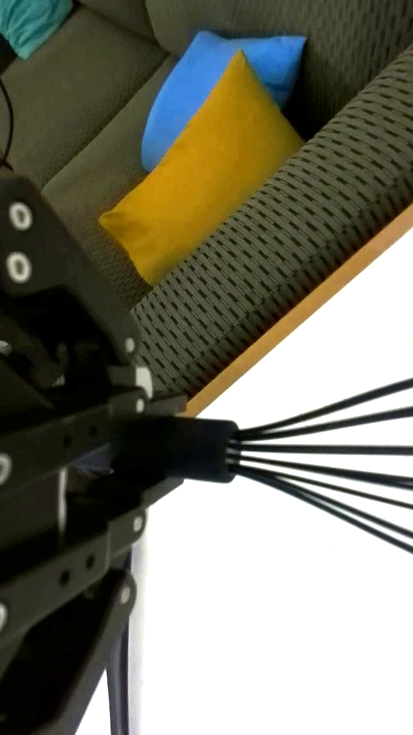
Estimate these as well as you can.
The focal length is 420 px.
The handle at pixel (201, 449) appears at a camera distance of 14.4 cm.
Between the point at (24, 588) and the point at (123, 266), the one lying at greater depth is the point at (123, 266).
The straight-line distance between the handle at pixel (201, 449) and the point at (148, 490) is 2.3 cm.
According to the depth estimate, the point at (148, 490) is 14.4 cm from the camera.
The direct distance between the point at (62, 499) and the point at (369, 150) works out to 39.6 cm.
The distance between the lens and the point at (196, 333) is 39.5 cm.
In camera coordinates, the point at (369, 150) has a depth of 37.2 cm.
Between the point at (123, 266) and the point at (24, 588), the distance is 72.1 cm.
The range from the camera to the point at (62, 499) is 9.7 cm.
